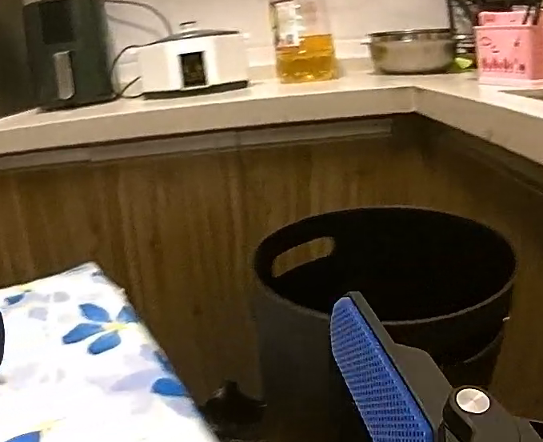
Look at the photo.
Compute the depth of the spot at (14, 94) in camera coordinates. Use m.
1.200 m

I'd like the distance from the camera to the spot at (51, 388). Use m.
0.348 m

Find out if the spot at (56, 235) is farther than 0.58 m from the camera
yep

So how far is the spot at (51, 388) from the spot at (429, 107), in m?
0.700 m

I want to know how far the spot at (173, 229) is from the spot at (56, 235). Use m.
0.249 m

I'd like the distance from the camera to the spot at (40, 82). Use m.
1.097 m

